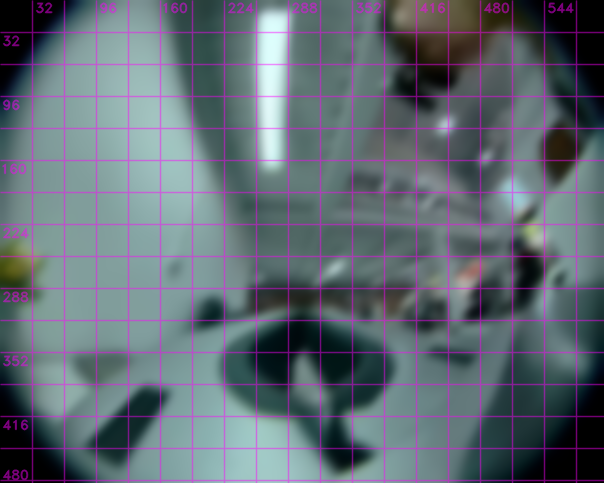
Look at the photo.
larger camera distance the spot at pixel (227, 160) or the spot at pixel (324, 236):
spot at pixel (324, 236)
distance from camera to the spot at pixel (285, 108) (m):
0.7
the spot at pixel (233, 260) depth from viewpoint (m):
1.9
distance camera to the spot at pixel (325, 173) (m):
1.6
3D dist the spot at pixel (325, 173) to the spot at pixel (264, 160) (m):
0.8
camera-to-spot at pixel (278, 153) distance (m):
1.1
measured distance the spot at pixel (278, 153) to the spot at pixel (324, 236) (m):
2.3
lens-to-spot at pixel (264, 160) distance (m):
1.1
